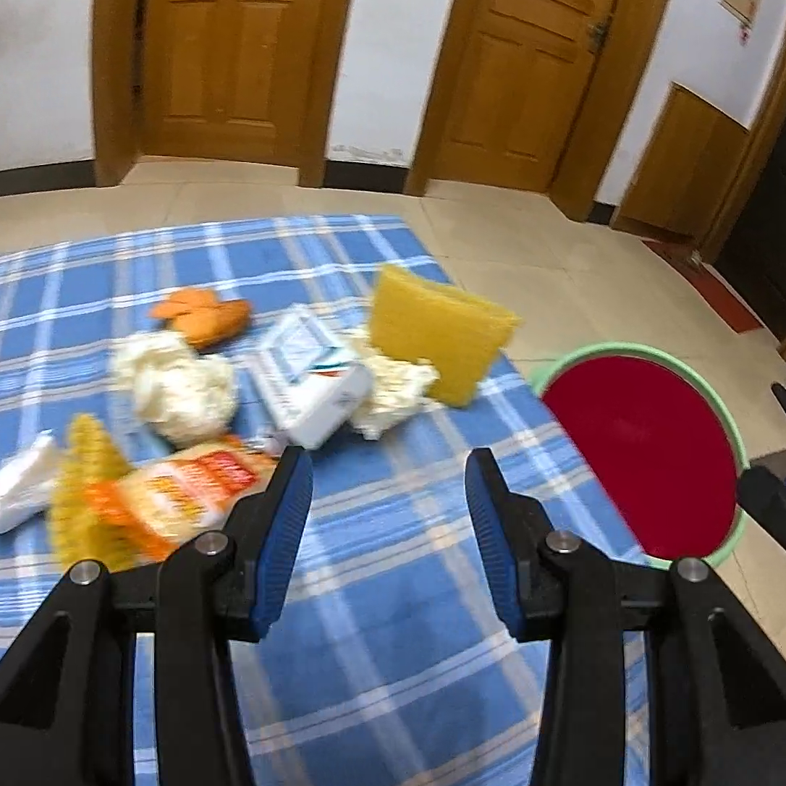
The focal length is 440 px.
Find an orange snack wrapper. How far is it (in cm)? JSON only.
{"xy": [176, 497], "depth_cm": 15.3}
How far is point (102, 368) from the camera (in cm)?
24.6
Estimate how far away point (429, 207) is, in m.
1.789
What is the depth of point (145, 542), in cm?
13.9
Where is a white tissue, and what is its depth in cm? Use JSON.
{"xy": [184, 392], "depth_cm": 19.3}
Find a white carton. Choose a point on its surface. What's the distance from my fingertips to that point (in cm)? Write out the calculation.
Where the fingertips would meet: pixel (393, 460), depth: about 13.1 cm
White carton: pixel (313, 379), depth: about 20.8 cm
Forward = object depth - fingertip depth = 20.8 - 13.1 = 7.7 cm
Right of the fingertips: about -3.8 cm
Down from the fingertips: about -1.8 cm
Distance = sqrt(forward^2 + right^2 + down^2) = sqrt(7.7^2 + (-3.8)^2 + (-1.8)^2) = 8.8 cm
